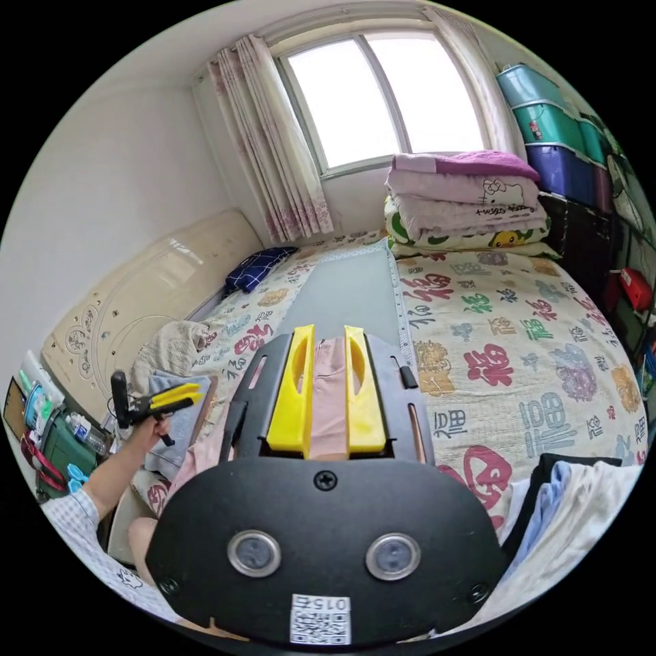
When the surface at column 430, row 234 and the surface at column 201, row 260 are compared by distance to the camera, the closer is the surface at column 430, row 234.
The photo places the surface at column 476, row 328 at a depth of 22 in.
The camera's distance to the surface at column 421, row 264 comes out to 39 in.
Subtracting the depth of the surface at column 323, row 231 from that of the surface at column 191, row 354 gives -30 in.
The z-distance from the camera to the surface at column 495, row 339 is 20 in.
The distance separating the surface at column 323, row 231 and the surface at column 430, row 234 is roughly 42 in.
